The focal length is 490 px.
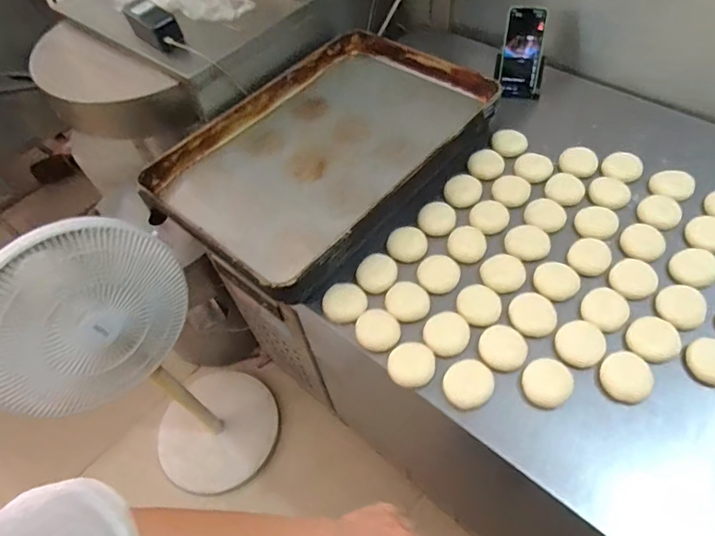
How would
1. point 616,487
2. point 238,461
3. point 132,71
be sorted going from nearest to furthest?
point 616,487, point 132,71, point 238,461

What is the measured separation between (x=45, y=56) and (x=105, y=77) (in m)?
0.184

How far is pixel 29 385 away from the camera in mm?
768

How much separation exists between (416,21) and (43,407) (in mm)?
1170

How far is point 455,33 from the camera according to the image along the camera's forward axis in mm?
1212

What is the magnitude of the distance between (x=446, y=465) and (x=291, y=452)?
48.1cm

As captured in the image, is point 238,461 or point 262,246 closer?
point 262,246

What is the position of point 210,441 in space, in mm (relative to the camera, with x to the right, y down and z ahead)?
(-429, 508, 1454)

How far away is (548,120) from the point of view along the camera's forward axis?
1.054 metres

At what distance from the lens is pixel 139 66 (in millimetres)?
1286

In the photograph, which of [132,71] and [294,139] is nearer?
[294,139]

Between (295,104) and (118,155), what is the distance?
2.552 feet

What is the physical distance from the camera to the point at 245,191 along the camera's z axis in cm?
93.0

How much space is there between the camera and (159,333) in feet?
3.002

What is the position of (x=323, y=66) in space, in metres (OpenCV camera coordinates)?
(-0.073, -0.442, 1.084)

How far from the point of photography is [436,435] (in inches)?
46.85

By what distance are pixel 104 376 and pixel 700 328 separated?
0.950 m

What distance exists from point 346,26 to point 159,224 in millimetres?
667

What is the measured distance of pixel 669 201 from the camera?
81.0 centimetres

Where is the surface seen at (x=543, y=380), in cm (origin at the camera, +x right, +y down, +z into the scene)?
(25.4, 15.4, 66.4)

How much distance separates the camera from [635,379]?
64.5 cm

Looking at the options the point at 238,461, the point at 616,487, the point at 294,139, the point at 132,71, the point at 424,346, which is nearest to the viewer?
the point at 616,487

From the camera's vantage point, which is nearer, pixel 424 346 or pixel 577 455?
pixel 577 455
